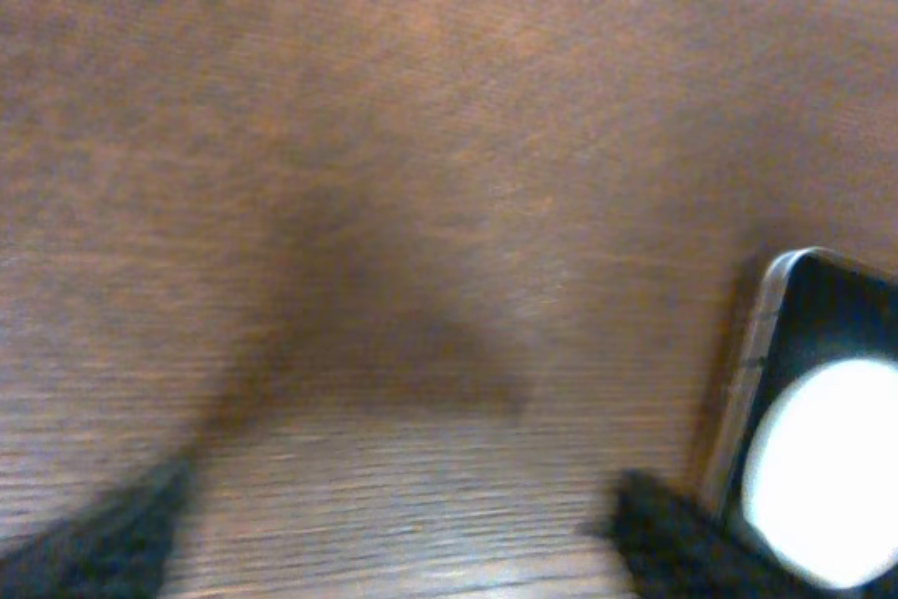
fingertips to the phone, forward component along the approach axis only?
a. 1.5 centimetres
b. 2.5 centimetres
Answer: b
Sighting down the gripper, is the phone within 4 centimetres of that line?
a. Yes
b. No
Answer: b
